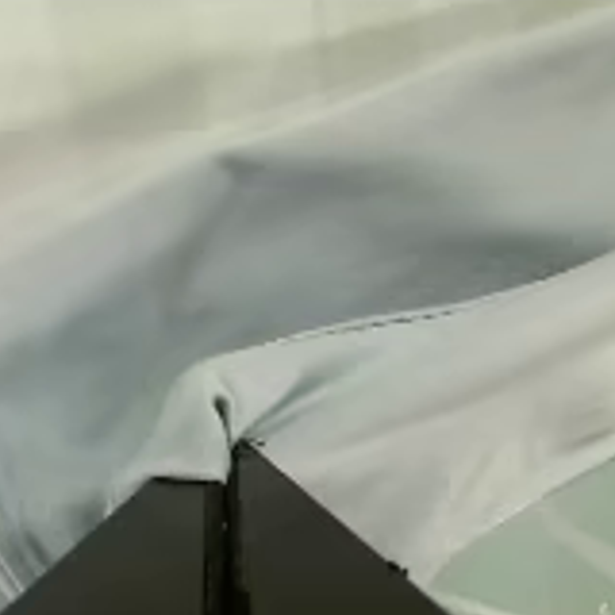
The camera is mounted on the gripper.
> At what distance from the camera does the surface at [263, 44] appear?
254 millimeters
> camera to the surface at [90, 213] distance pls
232 millimeters
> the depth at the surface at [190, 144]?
246 millimeters
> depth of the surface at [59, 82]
226 millimeters
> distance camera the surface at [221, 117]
251 millimeters
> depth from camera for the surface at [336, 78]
269 millimeters
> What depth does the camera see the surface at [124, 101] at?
236 millimeters
